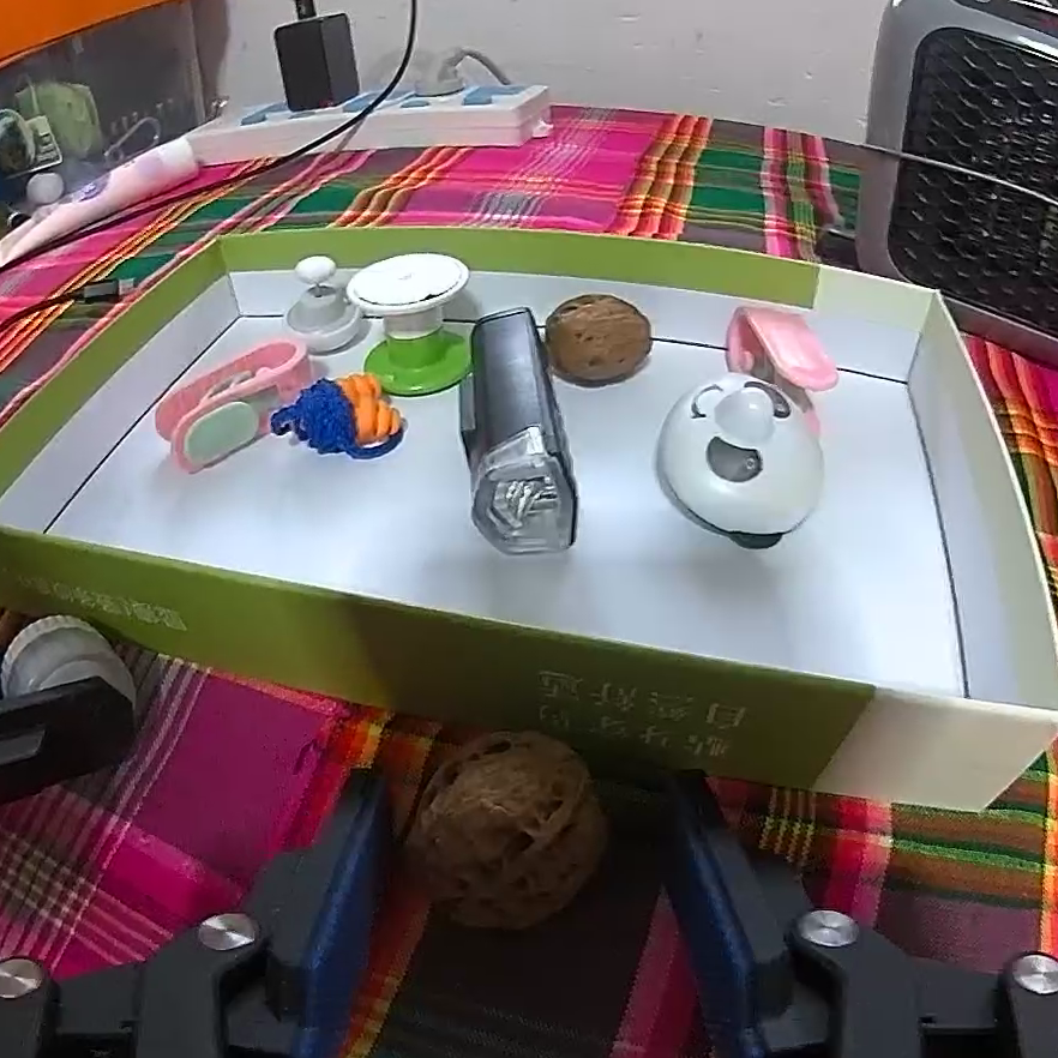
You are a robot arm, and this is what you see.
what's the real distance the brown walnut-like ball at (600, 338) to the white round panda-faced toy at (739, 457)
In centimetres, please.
roughly 5.5cm
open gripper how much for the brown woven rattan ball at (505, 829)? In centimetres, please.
roughly 2.9cm
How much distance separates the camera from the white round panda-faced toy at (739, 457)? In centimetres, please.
roughly 15.6cm
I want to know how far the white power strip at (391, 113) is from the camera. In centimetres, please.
roughly 37.1cm
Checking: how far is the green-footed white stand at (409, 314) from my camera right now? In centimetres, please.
roughly 18.8cm
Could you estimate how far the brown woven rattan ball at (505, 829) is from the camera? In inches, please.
roughly 4.0in
